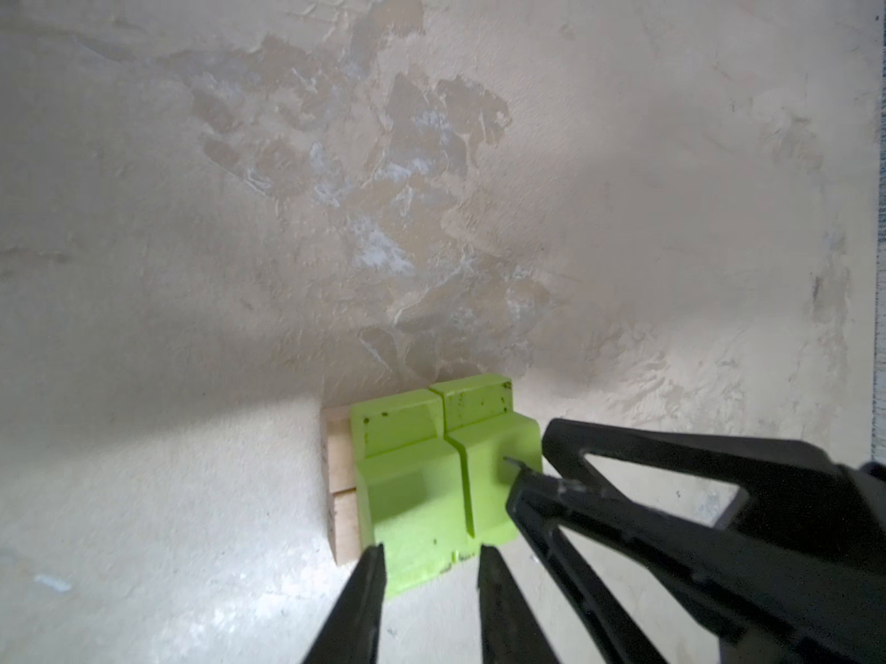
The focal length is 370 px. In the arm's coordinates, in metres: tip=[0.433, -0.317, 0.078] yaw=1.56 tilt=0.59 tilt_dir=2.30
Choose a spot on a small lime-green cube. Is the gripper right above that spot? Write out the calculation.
Small lime-green cube: pixel (396, 420)
Going straight down, the gripper lands at: (403, 501)
Offset right in the picture ≈ 0.004 m
Offset up in the picture ≈ 0.018 m
Picture right, in the arm's axes = (cos(yaw), sin(yaw)) = (cos(1.56), sin(1.56)) = (0.011, 1.000)
Picture up, in the arm's axes = (-sin(yaw), cos(yaw)) = (-1.000, 0.011)
Move = offset right × picture right + offset up × picture up = 0.004 × (0.011, 1.000) + 0.018 × (-1.000, 0.011) = (-0.018, 0.004) m
Target = tip + move = (0.433, -0.317) + (-0.018, 0.004) = (0.415, -0.313) m
Length of the move = √((-0.018)² + 0.004²) = 0.018 m
Lined up (within 0.02 m)? 0.018 < 0.02, so yes
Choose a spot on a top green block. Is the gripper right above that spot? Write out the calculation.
Top green block: pixel (477, 397)
Going straight down, the gripper lands at: (403, 501)
Offset right in the picture ≈ 0.035 m
Offset up in the picture ≈ 0.020 m
Picture right, in the arm's axes = (cos(yaw), sin(yaw)) = (cos(1.56), sin(1.56)) = (0.011, 1.000)
Picture up, in the arm's axes = (-sin(yaw), cos(yaw)) = (-1.000, 0.011)
Move = offset right × picture right + offset up × picture up = 0.035 × (0.011, 1.000) + 0.020 × (-1.000, 0.011) = (-0.020, 0.035) m
Target = tip + move = (0.433, -0.317) + (-0.020, 0.035) = (0.413, -0.282) m
Length of the move = √((-0.020)² + 0.035²) = 0.040 m
Lined up (within 0.02 m)? 0.040 ≥ 0.02, so no
